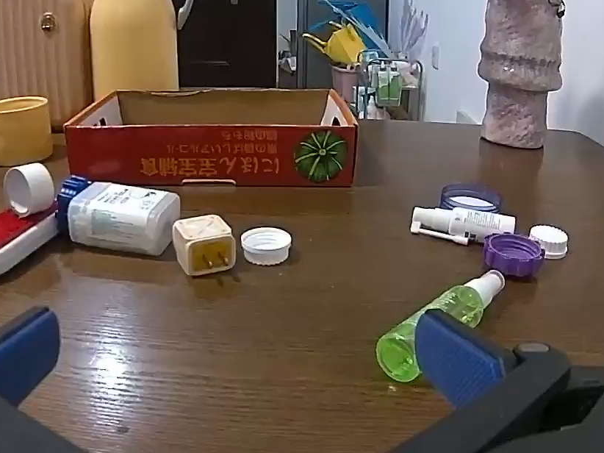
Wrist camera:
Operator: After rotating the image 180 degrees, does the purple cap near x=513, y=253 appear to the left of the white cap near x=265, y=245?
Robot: Yes
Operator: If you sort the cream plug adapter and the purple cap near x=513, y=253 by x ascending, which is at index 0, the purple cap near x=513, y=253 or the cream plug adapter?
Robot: The cream plug adapter
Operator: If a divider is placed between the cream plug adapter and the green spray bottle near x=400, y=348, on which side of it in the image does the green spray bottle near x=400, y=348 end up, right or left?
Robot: Right
